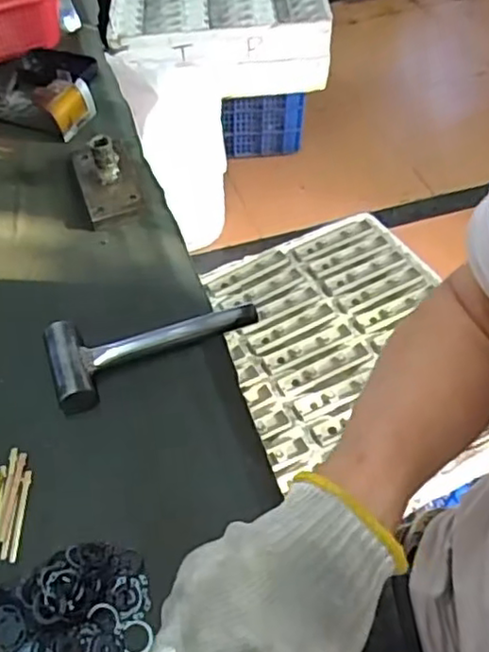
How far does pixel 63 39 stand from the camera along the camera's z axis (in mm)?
874

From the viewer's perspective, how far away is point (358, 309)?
3.596ft

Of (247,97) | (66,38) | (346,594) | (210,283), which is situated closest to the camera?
(346,594)

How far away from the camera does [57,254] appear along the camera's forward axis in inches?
24.12

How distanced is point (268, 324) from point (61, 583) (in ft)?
2.31

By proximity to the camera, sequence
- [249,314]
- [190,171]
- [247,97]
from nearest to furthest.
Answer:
[249,314], [190,171], [247,97]

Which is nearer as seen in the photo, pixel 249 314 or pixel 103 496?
pixel 103 496

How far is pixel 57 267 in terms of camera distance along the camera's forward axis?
0.60 meters

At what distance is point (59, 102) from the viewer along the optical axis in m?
0.71

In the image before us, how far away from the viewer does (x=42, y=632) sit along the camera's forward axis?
0.39 metres

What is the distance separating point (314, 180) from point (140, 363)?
1393 millimetres

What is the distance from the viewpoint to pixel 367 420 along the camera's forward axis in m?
0.39

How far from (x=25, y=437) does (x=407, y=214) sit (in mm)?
1511

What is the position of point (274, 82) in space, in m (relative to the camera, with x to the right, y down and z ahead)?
(0.070, -0.618, 1.657)

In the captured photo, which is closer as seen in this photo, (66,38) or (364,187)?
(66,38)

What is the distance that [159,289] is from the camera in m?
0.58

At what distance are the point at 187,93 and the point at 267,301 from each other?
0.62m

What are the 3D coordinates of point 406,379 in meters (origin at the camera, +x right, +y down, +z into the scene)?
(0.099, 0.033, 0.415)

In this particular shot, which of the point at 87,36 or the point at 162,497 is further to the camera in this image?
the point at 87,36

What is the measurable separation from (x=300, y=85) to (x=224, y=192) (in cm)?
33.6

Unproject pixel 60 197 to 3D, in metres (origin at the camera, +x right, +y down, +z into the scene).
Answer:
(-0.196, -0.137, 0.665)

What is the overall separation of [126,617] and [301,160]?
5.387 feet

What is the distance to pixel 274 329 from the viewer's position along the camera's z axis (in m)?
1.06
